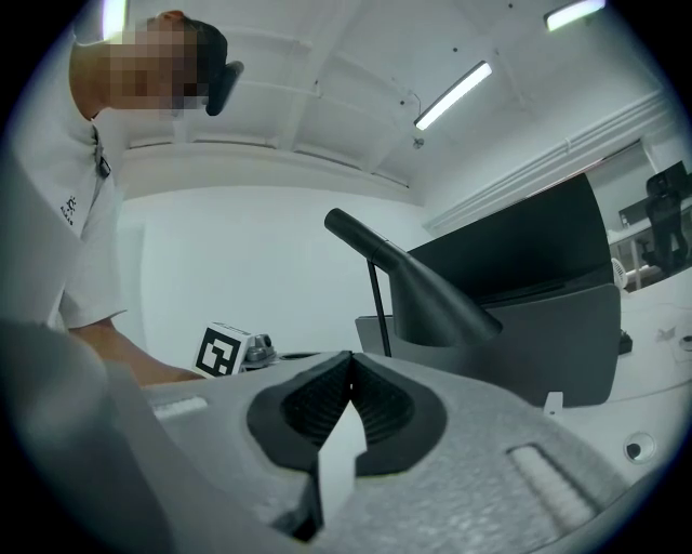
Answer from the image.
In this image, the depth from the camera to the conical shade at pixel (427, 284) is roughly 19 cm.
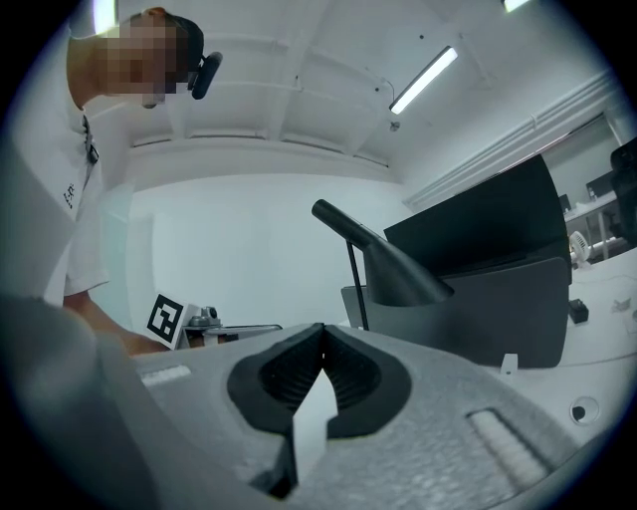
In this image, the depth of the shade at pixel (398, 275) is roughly 21 cm.
